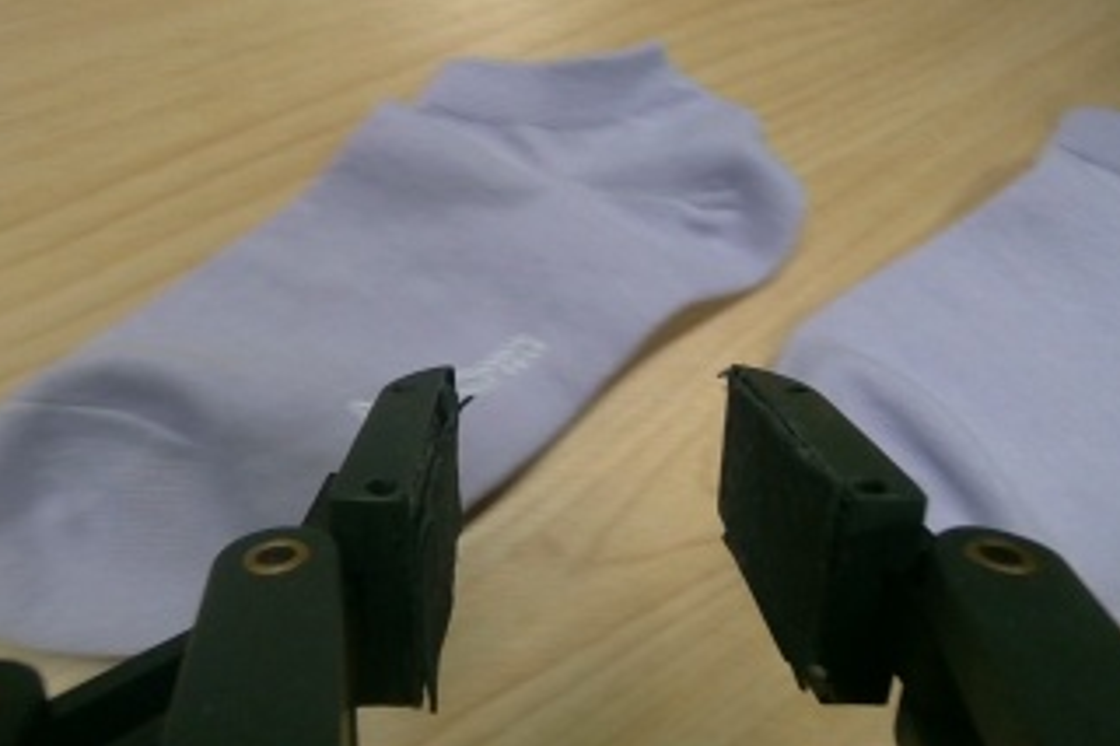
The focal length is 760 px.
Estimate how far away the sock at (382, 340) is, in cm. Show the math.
True size ≈ 18.6 cm
Edge pixels: (1, 637), (703, 91)
Apparent size = √((703 - 1)² + (637 - 91)²) = 889 px
Distance = focal length · true size / apparent size = 760 · 18.6 / 889 = 15.9 cm
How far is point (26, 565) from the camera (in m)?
0.130
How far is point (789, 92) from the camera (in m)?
0.205
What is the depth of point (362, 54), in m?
0.200
